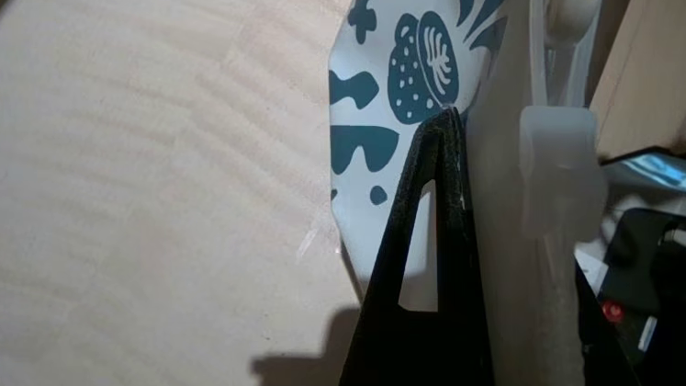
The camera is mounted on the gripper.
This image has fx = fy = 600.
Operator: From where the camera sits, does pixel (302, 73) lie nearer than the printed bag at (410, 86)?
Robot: No
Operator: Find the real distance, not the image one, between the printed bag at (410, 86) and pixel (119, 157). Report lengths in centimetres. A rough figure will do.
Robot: Approximately 11 cm
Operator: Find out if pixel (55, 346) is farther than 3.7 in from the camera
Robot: Yes
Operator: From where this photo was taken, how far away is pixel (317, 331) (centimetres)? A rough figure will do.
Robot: Approximately 20 cm
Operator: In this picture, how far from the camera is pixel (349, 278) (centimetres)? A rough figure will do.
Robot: Approximately 20 cm
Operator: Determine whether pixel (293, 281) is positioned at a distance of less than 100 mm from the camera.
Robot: No
